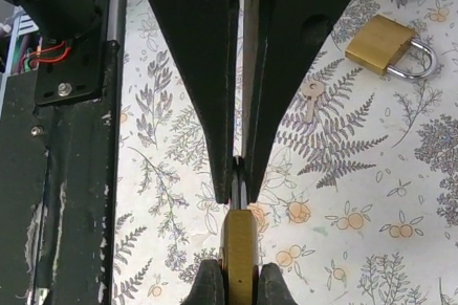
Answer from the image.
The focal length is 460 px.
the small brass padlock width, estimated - 1.7 inches.
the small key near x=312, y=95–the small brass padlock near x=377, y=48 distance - 2.6 inches.
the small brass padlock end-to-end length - 2.8 inches.
